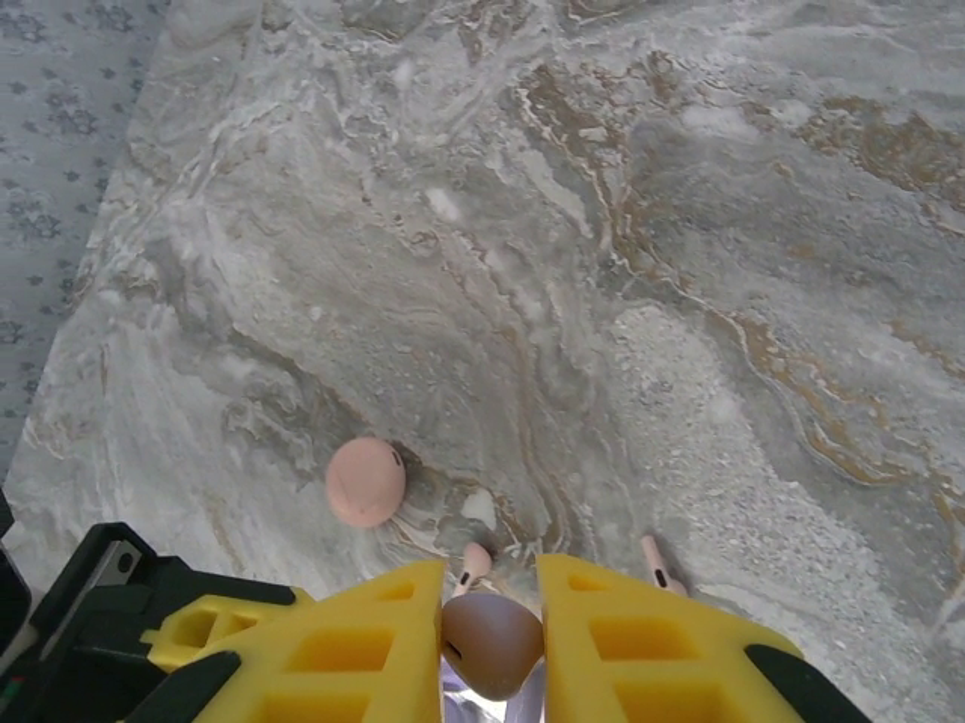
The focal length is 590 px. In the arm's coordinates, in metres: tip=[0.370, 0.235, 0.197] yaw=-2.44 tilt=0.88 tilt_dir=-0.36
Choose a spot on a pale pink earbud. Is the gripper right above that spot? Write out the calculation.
Pale pink earbud: at (659, 561)
Spot straight below the gripper: (498, 583)
Gap right in the picture ≈ -0.021 m (measured in the arm's xy plane; from this camera angle, the point appears right of the landing spot)
Gap up in the picture ≈ -0.003 m
Picture right, in the arm's axes = (cos(yaw), sin(yaw)) = (cos(-2.44), sin(-2.44)) = (-0.764, -0.645)
Picture up, in the arm's axes = (-sin(yaw), cos(yaw)) = (0.645, -0.764)
Move = gap right · picture right + gap up · picture up = -0.021 · (-0.764, -0.645) + (-0.003) · (0.645, -0.764) = (0.014, 0.016) m
Target = tip + move = (0.370, 0.235) + (0.014, 0.016) = (0.384, 0.251) m
Distance to move = √(0.014² + 0.016²) = 0.021 m
Lined up (within 0.02 m)? 0.021 ≥ 0.02, so no
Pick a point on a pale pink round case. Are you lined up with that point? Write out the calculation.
Pale pink round case: at (365, 481)
Spot straight below the gripper: (498, 583)
Gap right in the picture ≈ -0.171 m
Gap up in the picture ≈ 0.039 m
Picture right, in the arm's axes = (cos(yaw), sin(yaw)) = (cos(-2.44), sin(-2.44)) = (-0.764, -0.645)
Picture up, in the arm's axes = (-sin(yaw), cos(yaw)) = (0.645, -0.764)
Move = gap right · picture right + gap up · picture up = -0.171 · (-0.764, -0.645) + 0.039 · (0.645, -0.764) = (0.156, 0.080) m
Target = tip + move = (0.370, 0.235) + (0.156, 0.080) = (0.526, 0.315) m
Distance to move = √(0.156² + 0.080²) = 0.175 m
Lined up (within 0.02 m)? 0.175 ≥ 0.02, so no
